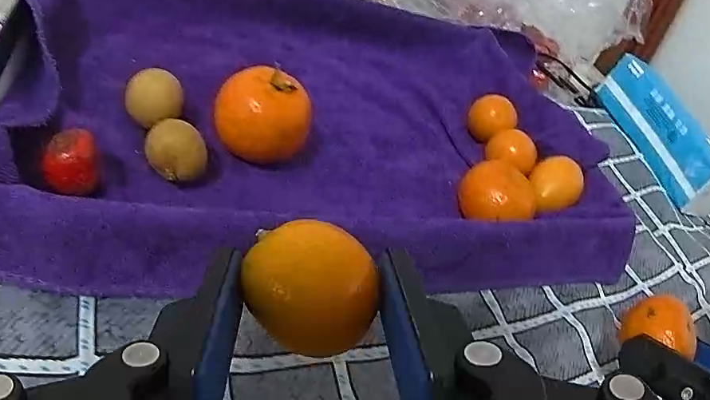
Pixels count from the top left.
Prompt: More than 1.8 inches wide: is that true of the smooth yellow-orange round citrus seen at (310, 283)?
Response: nope

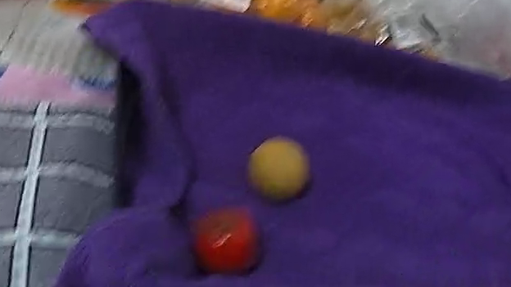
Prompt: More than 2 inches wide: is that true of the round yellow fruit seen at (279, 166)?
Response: nope

